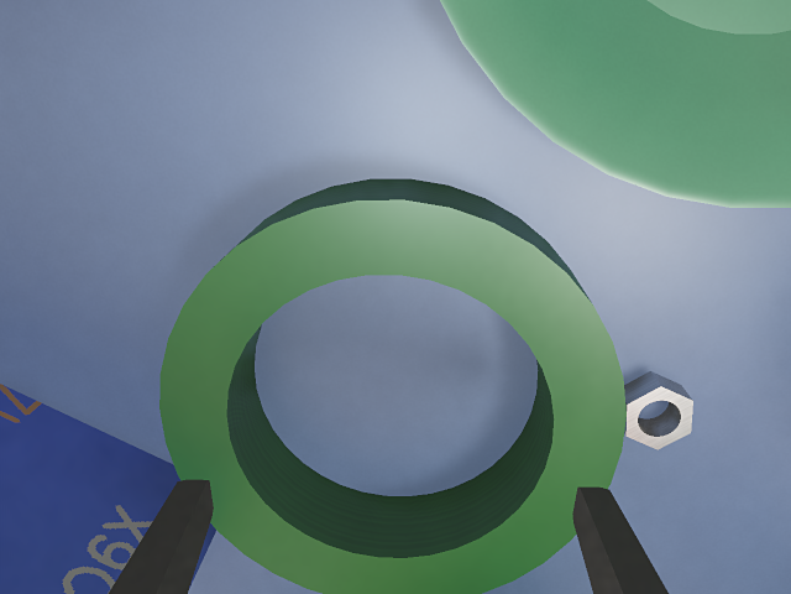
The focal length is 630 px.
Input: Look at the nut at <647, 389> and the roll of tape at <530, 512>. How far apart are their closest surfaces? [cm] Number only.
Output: 0.5
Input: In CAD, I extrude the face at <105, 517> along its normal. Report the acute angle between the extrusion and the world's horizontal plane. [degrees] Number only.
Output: 0
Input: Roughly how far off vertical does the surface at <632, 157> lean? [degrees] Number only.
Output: 60
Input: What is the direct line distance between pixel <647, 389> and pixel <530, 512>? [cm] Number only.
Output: 4.2
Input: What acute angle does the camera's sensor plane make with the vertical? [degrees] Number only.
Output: 69
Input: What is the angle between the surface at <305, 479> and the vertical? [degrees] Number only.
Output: 0
